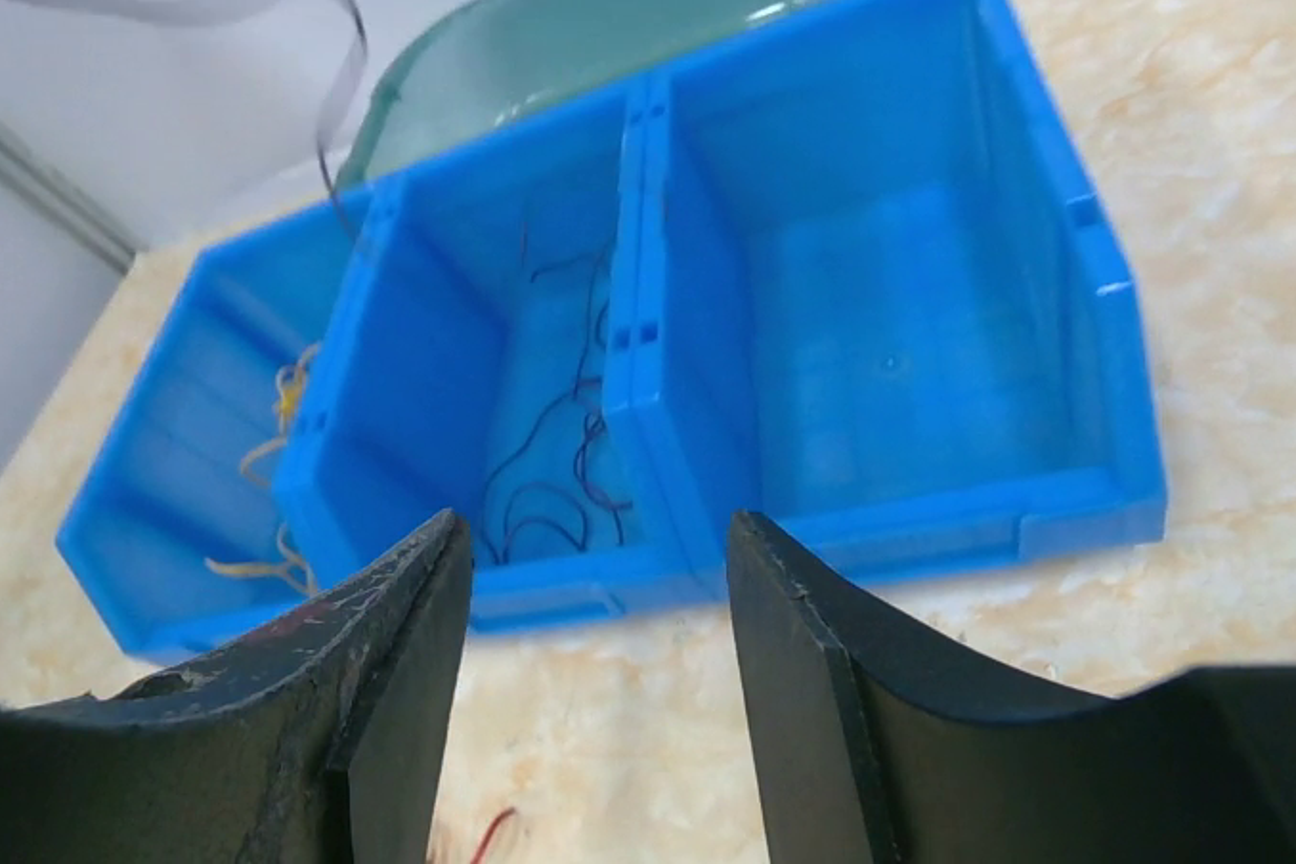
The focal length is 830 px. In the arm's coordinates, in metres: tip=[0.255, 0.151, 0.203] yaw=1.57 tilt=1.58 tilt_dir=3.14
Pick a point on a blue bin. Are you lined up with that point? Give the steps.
Blue bin: at (889, 390)
Where the gripper would land if it went straight down: (853, 803)
Gap right in the image ≈ 0.048 m
Gap up in the image ≈ 0.165 m
Image right, in the arm's axes = (cos(yaw), sin(yaw)) = (cos(1.57), sin(1.57)) = (0.001, 1.000)
Image up, in the arm's axes = (-sin(yaw), cos(yaw)) = (-1.000, 0.001)
Move = gap right × image right + gap up × image up = 0.048 × (0.001, 1.000) + 0.165 × (-1.000, 0.001) = (-0.165, 0.048) m
New position = tip + move = (0.255, 0.151) + (-0.165, 0.048) = (0.090, 0.199) m
Length of the move = √((-0.165)² + 0.048²) = 0.172 m
Lined up (within 0.02 m)? 0.172 ≥ 0.02, so no
